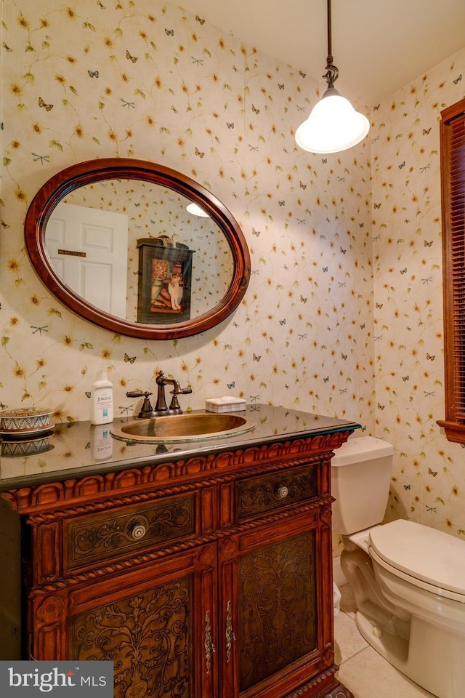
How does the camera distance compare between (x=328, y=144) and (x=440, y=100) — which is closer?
(x=328, y=144)

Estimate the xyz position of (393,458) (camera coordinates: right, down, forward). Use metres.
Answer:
(0.97, 0.66, 2.14)

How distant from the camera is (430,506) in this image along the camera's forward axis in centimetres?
194

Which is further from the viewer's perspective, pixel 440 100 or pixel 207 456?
pixel 440 100

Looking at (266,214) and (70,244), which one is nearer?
(70,244)

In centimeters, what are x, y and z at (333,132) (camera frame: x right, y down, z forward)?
(37, -79, 130)

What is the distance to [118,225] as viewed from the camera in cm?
141

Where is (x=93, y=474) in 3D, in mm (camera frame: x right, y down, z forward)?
(-304, 274, 782)

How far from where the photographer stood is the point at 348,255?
2.17 metres

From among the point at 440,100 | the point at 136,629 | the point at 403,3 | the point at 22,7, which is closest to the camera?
the point at 136,629

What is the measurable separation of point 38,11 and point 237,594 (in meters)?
2.05

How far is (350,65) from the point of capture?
76.5 inches

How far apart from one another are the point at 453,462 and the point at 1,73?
2.53m

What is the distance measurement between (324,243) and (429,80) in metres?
1.05

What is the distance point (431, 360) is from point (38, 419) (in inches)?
75.6

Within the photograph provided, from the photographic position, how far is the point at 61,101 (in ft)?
4.27

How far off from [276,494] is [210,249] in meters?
1.06

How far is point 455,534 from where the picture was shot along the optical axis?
182cm

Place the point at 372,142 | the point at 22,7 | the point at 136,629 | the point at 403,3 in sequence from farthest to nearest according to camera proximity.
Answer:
the point at 372,142 → the point at 403,3 → the point at 22,7 → the point at 136,629

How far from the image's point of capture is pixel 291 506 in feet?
3.86

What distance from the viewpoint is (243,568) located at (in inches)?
42.3

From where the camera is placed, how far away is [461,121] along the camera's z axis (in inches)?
72.0

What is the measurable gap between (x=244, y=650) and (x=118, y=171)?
1686 millimetres
